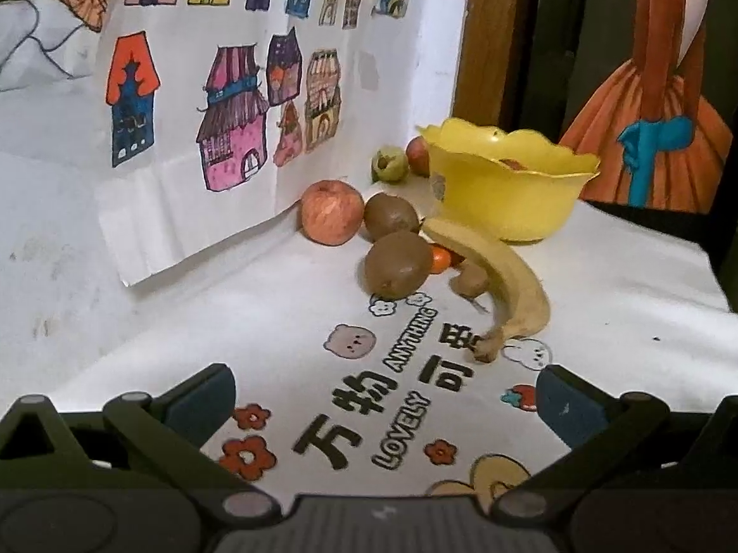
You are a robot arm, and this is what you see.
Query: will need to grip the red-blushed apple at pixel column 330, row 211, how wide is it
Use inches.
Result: 2.5 inches
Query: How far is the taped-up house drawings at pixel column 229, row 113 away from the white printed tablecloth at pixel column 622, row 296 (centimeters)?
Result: 41.2 centimeters
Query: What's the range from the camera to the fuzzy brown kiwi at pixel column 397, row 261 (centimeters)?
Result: 38.1 centimeters
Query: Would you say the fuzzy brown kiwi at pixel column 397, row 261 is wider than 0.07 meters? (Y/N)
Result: N
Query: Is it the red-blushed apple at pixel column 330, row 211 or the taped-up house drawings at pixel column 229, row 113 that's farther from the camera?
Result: the red-blushed apple
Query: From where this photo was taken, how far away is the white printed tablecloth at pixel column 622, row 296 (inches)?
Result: 17.5 inches
